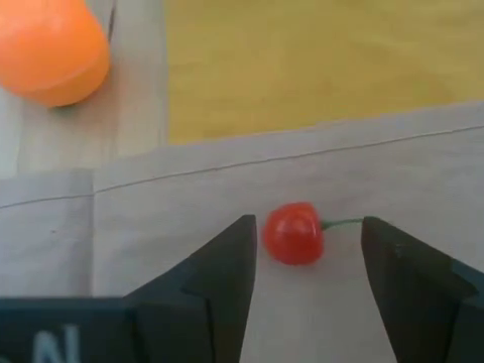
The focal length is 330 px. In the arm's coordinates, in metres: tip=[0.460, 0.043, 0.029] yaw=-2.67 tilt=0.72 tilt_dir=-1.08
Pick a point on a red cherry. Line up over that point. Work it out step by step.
Red cherry: at (293, 235)
Spot straight below the gripper: (309, 246)
Offset right in the picture: about -0.007 m
Offset up in the picture: about 0.004 m
Picture right, in the arm's axes = (cos(yaw), sin(yaw)) = (cos(-2.67), sin(-2.67)) = (-0.891, -0.454)
Picture up, in the arm's axes = (-sin(yaw), cos(yaw)) = (0.454, -0.891)
Move = offset right * picture right + offset up * picture up = -0.007 * (-0.891, -0.454) + 0.004 * (0.454, -0.891) = (0.008, 0.000) m
New position = tip + move = (0.460, 0.043) + (0.008, 0.000) = (0.468, 0.043) m
Length of the move = sqrt(0.008^2 + 0.000^2) = 0.008 m
Lined up before the move (within 0.02 m)? 0.008 < 0.02, so yes
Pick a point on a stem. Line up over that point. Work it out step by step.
Stem: at (334, 222)
Spot straight below the gripper: (309, 246)
Offset right in the picture: about 0.012 m
Offset up in the picture: about 0.013 m
Picture right, in the arm's axes = (cos(yaw), sin(yaw)) = (cos(-2.67), sin(-2.67)) = (-0.891, -0.454)
Picture up, in the arm's axes = (-sin(yaw), cos(yaw)) = (0.454, -0.891)
Move = offset right * picture right + offset up * picture up = 0.012 * (-0.891, -0.454) + 0.013 * (0.454, -0.891) = (-0.005, -0.017) m
New position = tip + move = (0.460, 0.043) + (-0.005, -0.017) = (0.455, 0.026) m
Length of the move = sqrt((-0.005)^2 + (-0.017)^2) = 0.018 m
Lined up before the move (within 0.02 m)? 0.018 < 0.02, so yes
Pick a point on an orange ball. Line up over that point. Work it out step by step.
Orange ball: at (33, 40)
Spot straight below the gripper: (309, 246)
Offset right in the picture: about -0.110 m
Offset up in the picture: about 0.075 m
Picture right, in the arm's axes = (cos(yaw), sin(yaw)) = (cos(-2.67), sin(-2.67)) = (-0.891, -0.454)
Picture up, in the arm's axes = (-sin(yaw), cos(yaw)) = (0.454, -0.891)
Move = offset right * picture right + offset up * picture up = -0.110 * (-0.891, -0.454) + 0.075 * (0.454, -0.891) = (0.132, -0.017) m
New position = tip + move = (0.460, 0.043) + (0.132, -0.017) = (0.592, 0.026) m
Length of the move = sqrt(0.132^2 + (-0.017)^2) = 0.133 m
Lined up before the move (within 0.02 m)? 0.133 >= 0.02, so no
